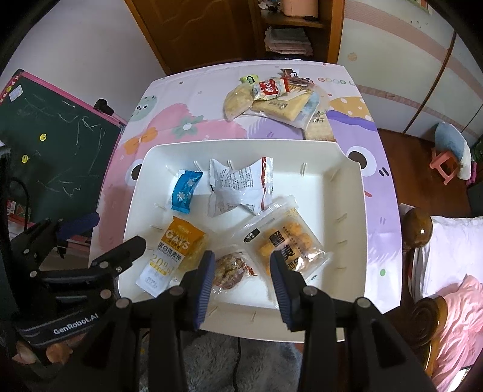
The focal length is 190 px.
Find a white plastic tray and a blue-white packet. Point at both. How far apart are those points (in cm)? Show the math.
White plastic tray: at (327, 189), depth ≈ 27.8 cm
Blue-white packet: at (188, 178), depth ≈ 30.5 cm
Difference in the image plane ≈ 23.2 cm
Depth difference = 30.5 - 27.8 = 2.7 cm
Total distance = sqrt(difference in the image plane^2 + depth difference^2) = sqrt(23.2^2 + 2.7^2) = 23.4 cm
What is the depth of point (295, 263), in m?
0.222
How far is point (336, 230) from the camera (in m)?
0.253
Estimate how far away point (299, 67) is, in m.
0.396
